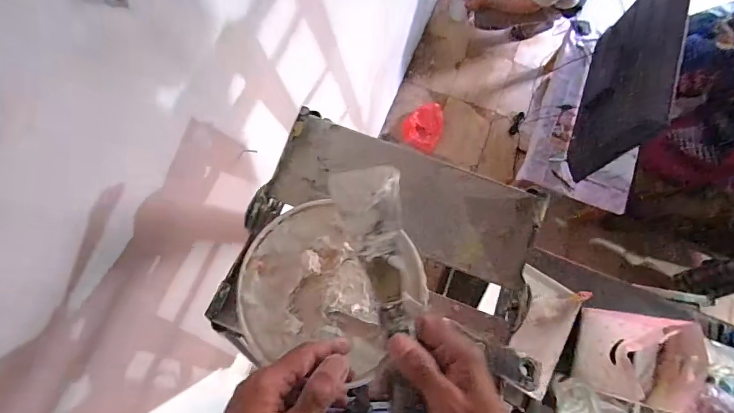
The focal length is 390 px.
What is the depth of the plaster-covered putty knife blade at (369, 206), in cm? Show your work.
Endpoints: (368, 167), (368, 259)
Physical size: about 7.2 cm
Apparent size = 259 - 167 = 92 px
Distance = focal length * physical size / apparent size = 390 * 7.2 / 92 = 30.5 cm
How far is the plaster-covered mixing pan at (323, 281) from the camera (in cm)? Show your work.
Endpoints: (236, 294), (428, 294)
Physical size: about 18.6 cm
Apparent size = 428 - 236 = 192 px
Distance = focal length * physical size / apparent size = 390 * 18.6 / 192 = 37.8 cm
